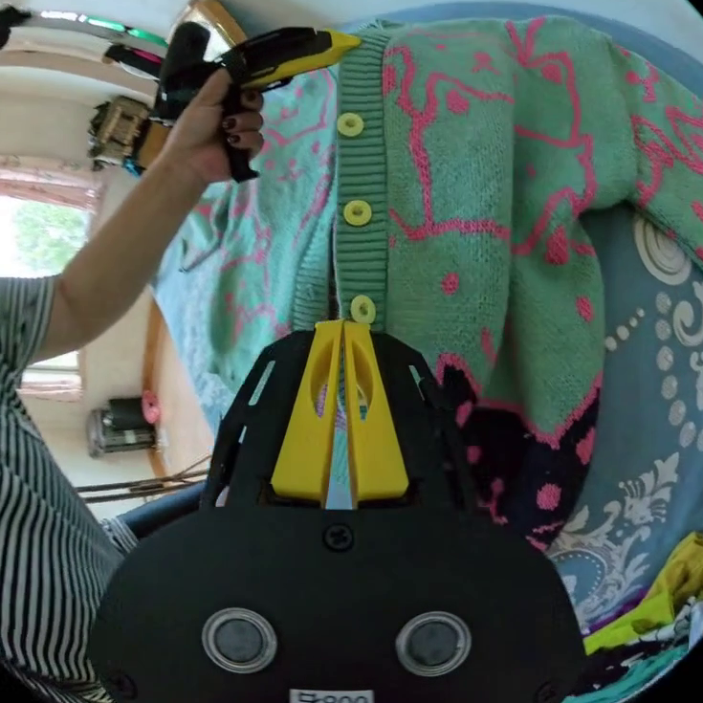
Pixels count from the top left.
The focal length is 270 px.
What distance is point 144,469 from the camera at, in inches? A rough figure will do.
Its depth is about 134 inches.
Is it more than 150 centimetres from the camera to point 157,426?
yes
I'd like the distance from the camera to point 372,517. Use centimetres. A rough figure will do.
The depth is 5 centimetres.
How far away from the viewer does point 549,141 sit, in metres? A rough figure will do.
Maybe 0.15 metres.
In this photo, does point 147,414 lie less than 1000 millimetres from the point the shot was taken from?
no
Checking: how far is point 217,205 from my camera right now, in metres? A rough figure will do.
It's about 0.54 metres away.
